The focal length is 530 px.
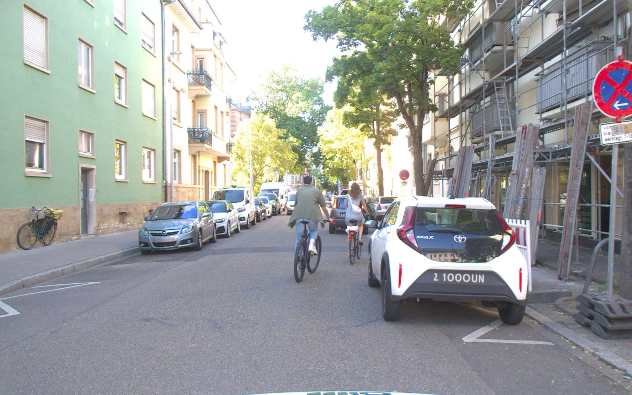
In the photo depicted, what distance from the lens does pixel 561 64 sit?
13.3 m

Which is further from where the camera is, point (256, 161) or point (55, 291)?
point (256, 161)

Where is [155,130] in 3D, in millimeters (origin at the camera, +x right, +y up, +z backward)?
(-8092, 2975, -25990)

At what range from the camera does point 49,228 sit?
15368mm

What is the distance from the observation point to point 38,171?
51.5 ft

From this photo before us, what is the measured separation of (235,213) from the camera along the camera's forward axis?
22.6 metres

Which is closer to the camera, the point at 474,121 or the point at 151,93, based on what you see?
the point at 474,121

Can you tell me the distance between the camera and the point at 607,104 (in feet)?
18.8

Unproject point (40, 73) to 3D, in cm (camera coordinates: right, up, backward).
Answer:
(-821, 338, -1555)

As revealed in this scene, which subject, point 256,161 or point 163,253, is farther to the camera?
point 256,161

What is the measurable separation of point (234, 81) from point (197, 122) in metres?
13.0

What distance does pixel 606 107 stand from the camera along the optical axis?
5752 mm

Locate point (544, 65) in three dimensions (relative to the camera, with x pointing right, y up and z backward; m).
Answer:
(6.32, 3.47, -15.04)

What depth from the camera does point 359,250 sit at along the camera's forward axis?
40.6 ft

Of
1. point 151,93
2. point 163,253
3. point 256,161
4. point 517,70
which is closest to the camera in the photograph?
point 163,253

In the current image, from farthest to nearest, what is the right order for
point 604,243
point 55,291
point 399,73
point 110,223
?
point 110,223 → point 399,73 → point 55,291 → point 604,243

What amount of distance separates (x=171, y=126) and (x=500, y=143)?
17.8 metres

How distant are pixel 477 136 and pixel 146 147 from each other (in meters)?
14.9

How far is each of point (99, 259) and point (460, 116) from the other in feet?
59.4

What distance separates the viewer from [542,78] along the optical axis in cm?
1433

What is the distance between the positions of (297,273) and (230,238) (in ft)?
38.2

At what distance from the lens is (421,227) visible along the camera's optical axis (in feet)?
20.9

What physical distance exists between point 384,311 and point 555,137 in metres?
10.8
